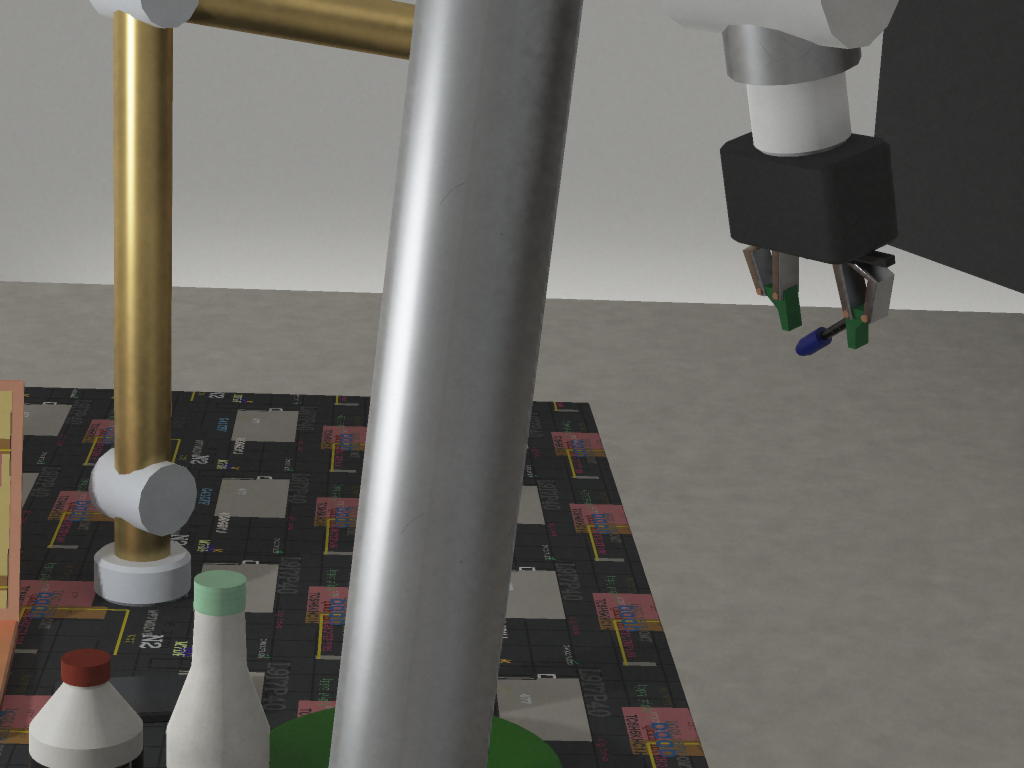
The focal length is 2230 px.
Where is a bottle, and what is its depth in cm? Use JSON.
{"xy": [86, 719], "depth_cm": 135.9}
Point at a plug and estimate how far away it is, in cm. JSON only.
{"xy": [819, 338], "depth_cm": 139.7}
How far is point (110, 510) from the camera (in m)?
1.867
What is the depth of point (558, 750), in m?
1.628
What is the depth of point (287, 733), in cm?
158.3
